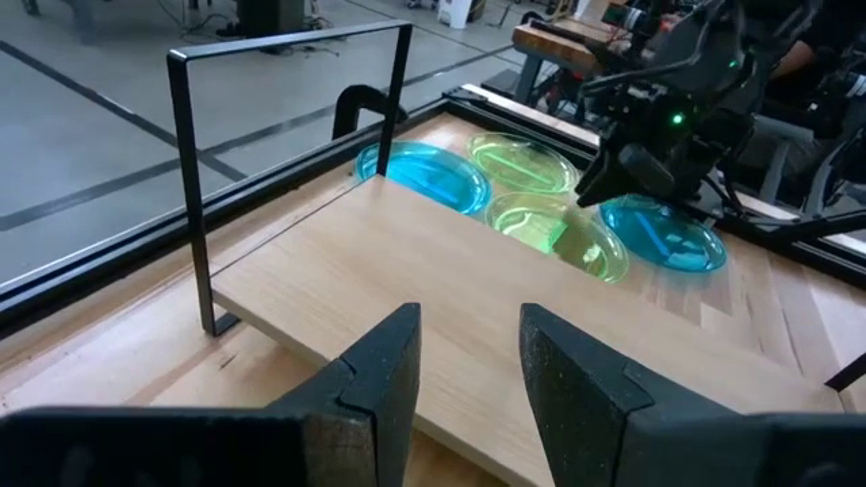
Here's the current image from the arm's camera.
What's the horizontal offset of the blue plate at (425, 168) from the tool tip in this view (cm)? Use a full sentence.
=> The sideways correction needed to align the end effector with the blue plate at (425, 168) is 2.4 cm to the left.
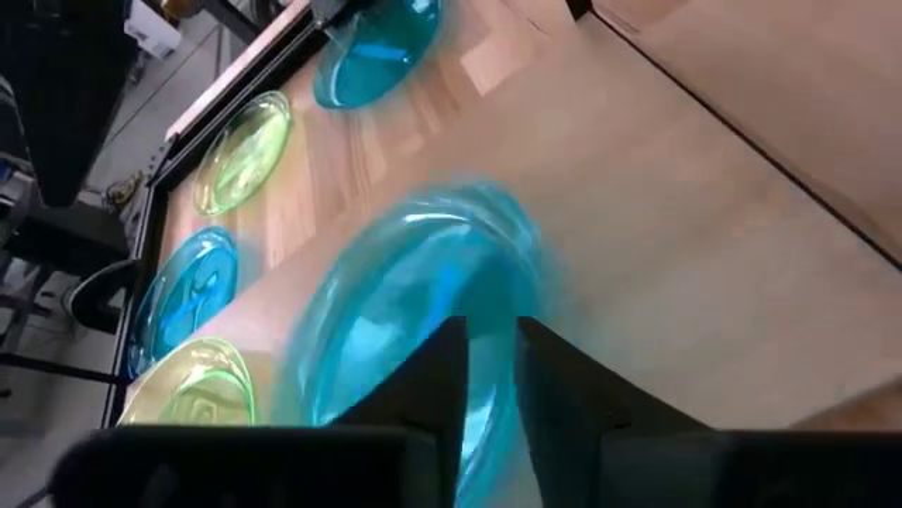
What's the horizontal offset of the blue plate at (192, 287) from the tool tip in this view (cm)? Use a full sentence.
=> The sideways correction needed to align the end effector with the blue plate at (192, 287) is 26.7 cm to the left.
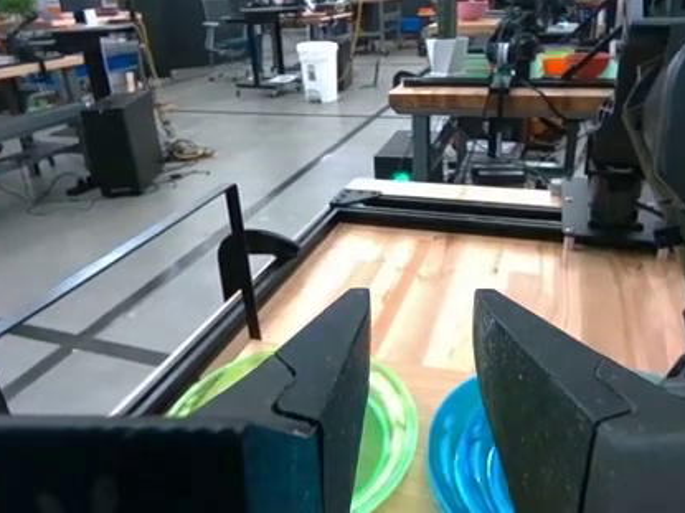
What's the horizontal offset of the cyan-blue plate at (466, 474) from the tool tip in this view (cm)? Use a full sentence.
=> The sideways correction needed to align the end effector with the cyan-blue plate at (466, 474) is 3.9 cm to the right.
